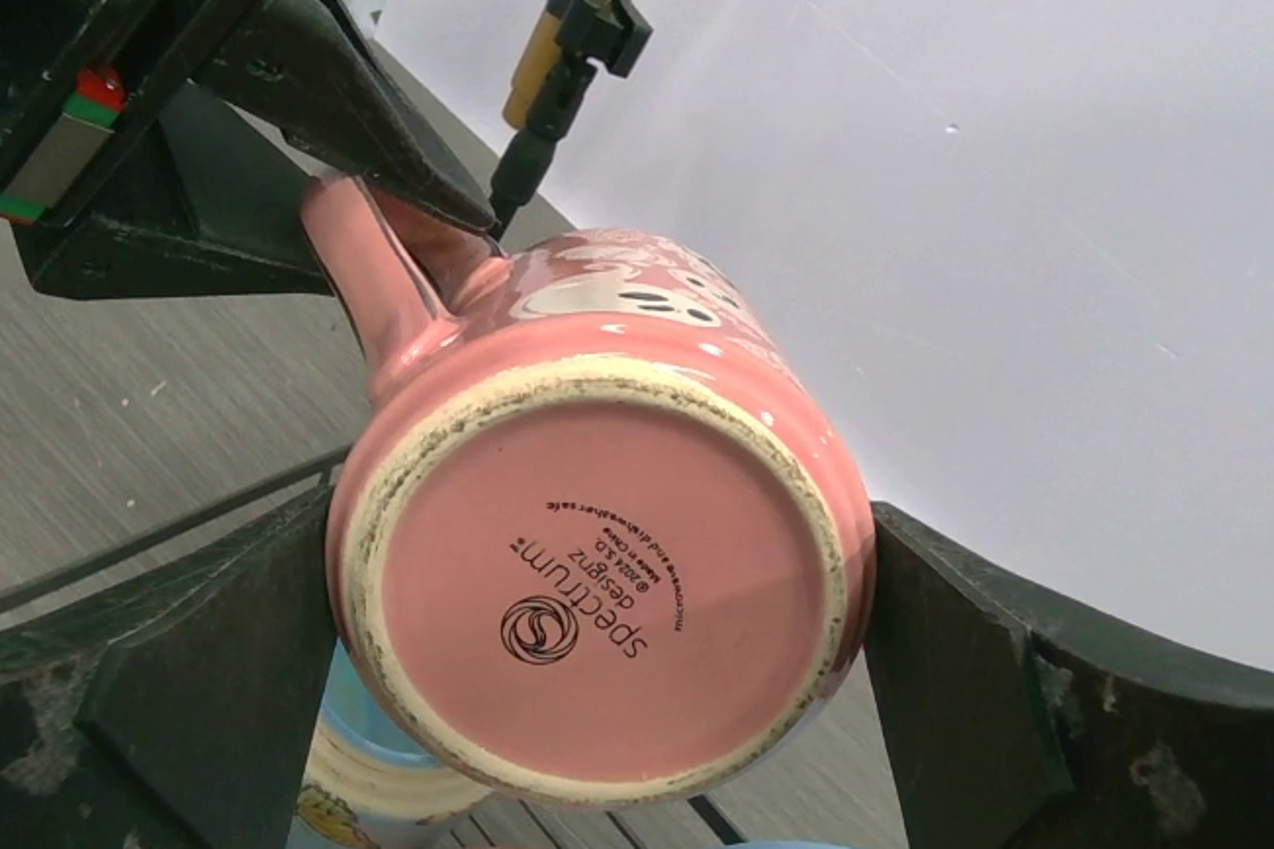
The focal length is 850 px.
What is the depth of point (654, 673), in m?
0.125
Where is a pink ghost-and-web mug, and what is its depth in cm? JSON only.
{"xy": [599, 533], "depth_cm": 12.1}
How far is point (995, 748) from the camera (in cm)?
9.3
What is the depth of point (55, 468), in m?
0.359
